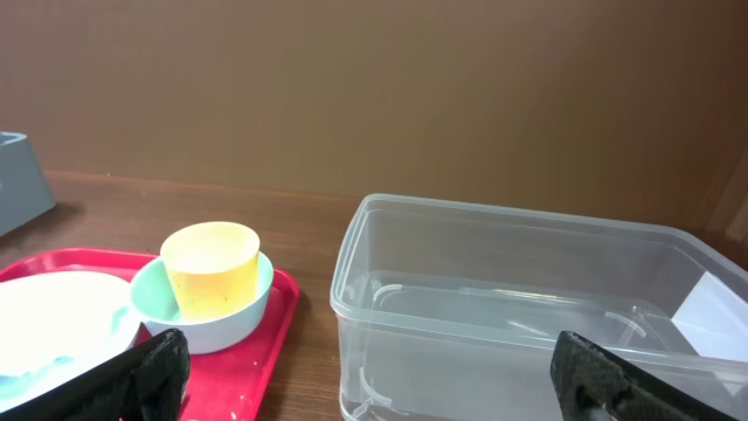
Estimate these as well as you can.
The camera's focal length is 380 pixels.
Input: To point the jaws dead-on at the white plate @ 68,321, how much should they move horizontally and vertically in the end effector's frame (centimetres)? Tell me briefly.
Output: Move the gripper 27 centimeters left and 16 centimeters down.
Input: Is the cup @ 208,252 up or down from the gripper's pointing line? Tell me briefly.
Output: Move the gripper down.
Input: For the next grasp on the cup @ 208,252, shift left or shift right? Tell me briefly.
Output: The cup @ 208,252 lies to the gripper's left.
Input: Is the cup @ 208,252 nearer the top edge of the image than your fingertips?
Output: Yes.
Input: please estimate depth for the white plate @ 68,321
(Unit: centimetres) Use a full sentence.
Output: Measured from the camera, the white plate @ 68,321 is 34 centimeters away.
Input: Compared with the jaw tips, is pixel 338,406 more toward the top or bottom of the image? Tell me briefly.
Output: Pixel 338,406 is closer to the bottom edge than the jaw tips.
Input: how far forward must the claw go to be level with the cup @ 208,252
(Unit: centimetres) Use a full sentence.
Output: The axial distance from the jaws to the cup @ 208,252 is 20 centimeters.
